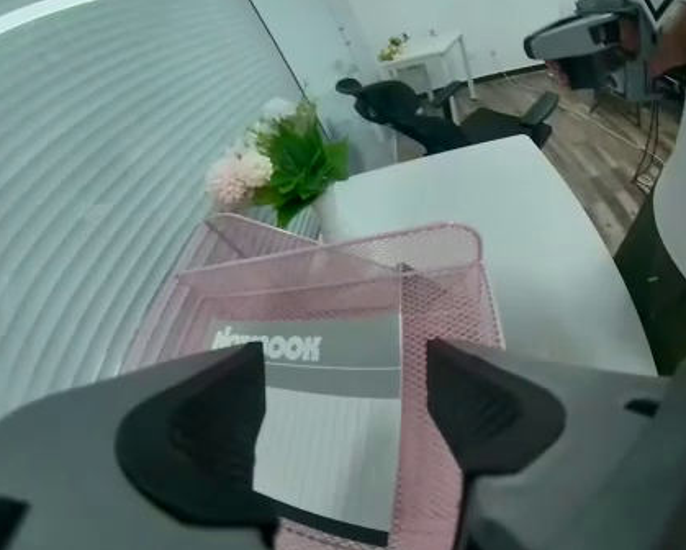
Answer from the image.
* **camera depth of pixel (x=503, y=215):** 42.2 centimeters.
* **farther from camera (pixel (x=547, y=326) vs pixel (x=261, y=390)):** Pixel (x=547, y=326).
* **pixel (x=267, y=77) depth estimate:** 48.0 centimeters.
